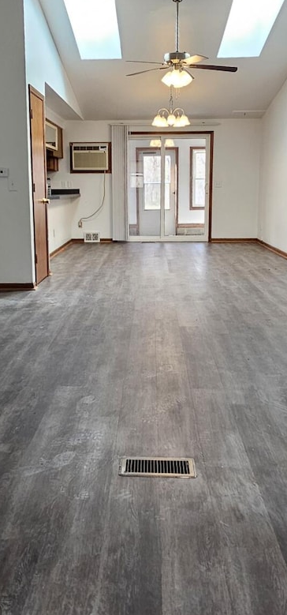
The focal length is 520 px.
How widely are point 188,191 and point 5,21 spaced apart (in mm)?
5890

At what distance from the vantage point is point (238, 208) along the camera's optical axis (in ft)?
32.0

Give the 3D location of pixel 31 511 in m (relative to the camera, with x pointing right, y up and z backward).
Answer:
(-0.40, -0.73, -1.89)

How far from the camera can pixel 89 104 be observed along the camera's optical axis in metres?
8.70

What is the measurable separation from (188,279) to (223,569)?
477 centimetres

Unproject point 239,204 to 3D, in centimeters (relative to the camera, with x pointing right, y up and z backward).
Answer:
(181, 197, -974)

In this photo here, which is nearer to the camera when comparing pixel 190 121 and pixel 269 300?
pixel 269 300

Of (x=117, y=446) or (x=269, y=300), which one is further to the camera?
(x=269, y=300)

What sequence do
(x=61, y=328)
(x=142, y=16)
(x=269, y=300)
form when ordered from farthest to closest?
(x=142, y=16) → (x=269, y=300) → (x=61, y=328)

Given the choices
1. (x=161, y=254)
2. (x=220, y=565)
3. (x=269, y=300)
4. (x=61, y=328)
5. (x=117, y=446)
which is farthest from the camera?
(x=161, y=254)

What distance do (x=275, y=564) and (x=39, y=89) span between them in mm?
5545

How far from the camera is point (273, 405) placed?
2786 mm

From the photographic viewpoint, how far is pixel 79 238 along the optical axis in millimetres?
9857

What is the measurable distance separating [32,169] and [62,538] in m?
4.52

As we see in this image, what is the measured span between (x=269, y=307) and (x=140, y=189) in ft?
18.0

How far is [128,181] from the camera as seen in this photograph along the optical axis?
961 cm

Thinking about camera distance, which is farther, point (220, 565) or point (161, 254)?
point (161, 254)

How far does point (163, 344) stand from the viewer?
377 cm

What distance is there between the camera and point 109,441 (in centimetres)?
239

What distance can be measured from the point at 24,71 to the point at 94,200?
4.53 metres

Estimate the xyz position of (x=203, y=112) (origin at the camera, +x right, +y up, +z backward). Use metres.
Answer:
(1.06, 3.50, -9.13)

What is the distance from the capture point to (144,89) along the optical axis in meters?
8.22

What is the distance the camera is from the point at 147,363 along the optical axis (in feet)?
11.1
